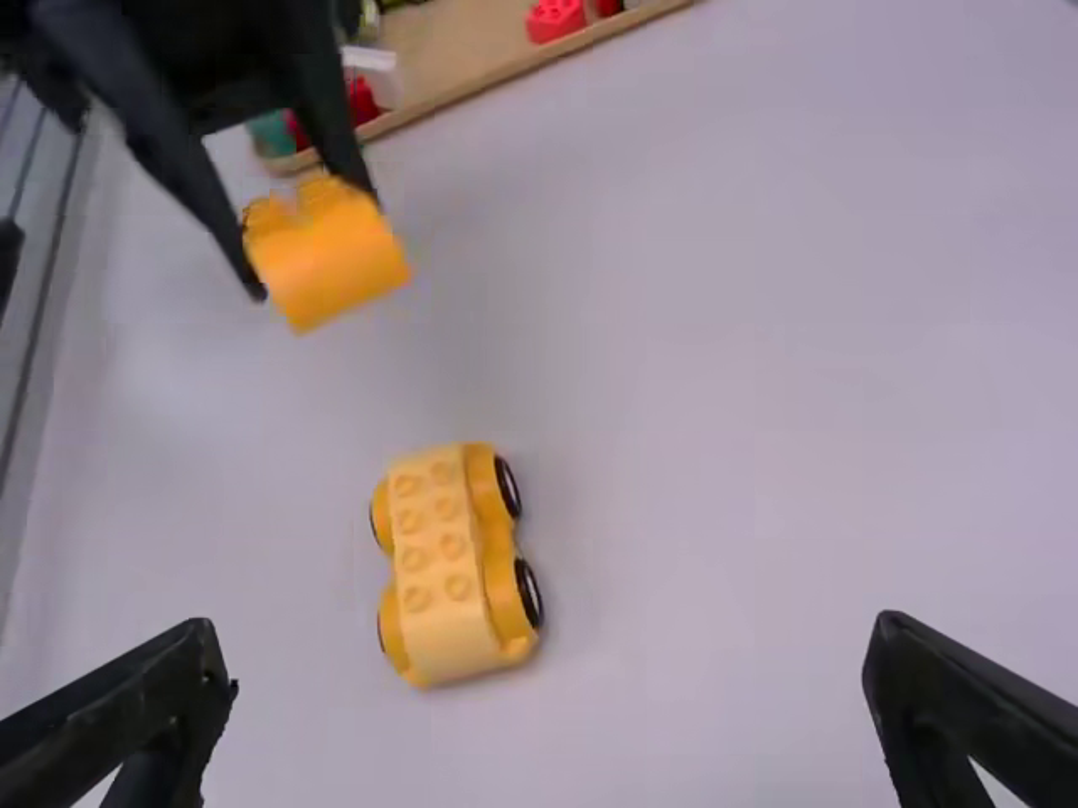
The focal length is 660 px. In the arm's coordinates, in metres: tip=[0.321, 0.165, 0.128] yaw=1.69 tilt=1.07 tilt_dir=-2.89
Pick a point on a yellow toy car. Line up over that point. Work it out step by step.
Yellow toy car: at (462, 601)
Going straight down, the gripper lands at: (656, 774)
Offset right in the image: about -0.061 m
Offset up in the image: about 0.054 m
Image right, in the arm's axes = (cos(yaw), sin(yaw)) = (cos(1.69), sin(1.69)) = (-0.119, 0.993)
Image up, in the arm's axes = (-sin(yaw), cos(yaw)) = (-0.993, -0.119)
Move = offset right * image right + offset up * image up = -0.061 * (-0.119, 0.993) + 0.054 * (-0.993, -0.119) = (-0.046, -0.067) m
Target = tip + move = (0.321, 0.165) + (-0.046, -0.067) = (0.275, 0.098) m
Length of the move = sqrt((-0.046)^2 + (-0.067)^2) = 0.081 m
Lined up before the move (within 0.02 m)? 0.081 >= 0.02, so no
